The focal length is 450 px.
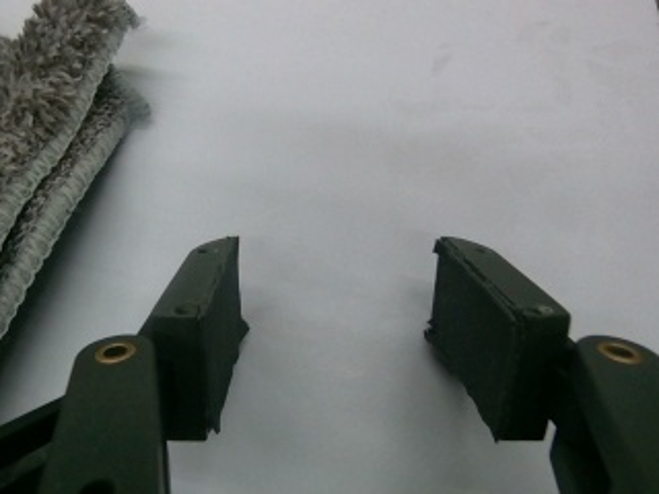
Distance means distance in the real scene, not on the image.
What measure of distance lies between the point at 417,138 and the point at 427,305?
5.4cm

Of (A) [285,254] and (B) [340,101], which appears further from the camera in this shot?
(B) [340,101]

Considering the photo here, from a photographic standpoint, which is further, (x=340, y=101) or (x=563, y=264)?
(x=340, y=101)

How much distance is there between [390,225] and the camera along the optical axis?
12.5 cm

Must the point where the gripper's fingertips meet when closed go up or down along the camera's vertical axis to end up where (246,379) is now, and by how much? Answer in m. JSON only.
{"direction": "down", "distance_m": 0.025}

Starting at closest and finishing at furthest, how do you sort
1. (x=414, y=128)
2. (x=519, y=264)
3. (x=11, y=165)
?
1. (x=11, y=165)
2. (x=519, y=264)
3. (x=414, y=128)

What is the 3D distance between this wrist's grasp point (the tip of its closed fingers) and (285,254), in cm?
1.6

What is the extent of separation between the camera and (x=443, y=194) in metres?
0.131

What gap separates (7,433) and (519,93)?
160 millimetres

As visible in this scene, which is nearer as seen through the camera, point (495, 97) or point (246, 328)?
point (246, 328)

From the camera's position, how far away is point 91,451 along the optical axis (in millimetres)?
48

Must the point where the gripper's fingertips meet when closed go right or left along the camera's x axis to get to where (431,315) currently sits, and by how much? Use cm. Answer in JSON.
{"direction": "right", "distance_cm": 2.3}

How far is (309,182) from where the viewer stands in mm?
131

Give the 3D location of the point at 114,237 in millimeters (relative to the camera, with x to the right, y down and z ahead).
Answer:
(-60, -3, 121)

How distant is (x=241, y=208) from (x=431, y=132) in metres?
0.063

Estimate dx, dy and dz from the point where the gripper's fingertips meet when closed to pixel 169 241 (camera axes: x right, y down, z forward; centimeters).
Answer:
(-4.6, -0.8, 0.8)

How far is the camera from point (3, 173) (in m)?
0.101

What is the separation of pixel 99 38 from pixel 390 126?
8.7cm

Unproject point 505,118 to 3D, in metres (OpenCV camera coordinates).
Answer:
(0.056, -0.041, 0.145)

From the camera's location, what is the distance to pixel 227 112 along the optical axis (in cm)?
14.3

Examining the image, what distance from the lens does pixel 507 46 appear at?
16.1 centimetres

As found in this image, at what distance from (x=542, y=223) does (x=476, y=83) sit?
0.180ft

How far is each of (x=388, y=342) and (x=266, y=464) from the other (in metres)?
0.039

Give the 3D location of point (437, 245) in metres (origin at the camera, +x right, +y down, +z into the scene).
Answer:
(0.022, 0.000, 0.095)

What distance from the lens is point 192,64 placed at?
15.2 centimetres

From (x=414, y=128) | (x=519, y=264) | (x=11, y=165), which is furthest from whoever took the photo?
(x=414, y=128)

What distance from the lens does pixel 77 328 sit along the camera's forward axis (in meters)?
0.109
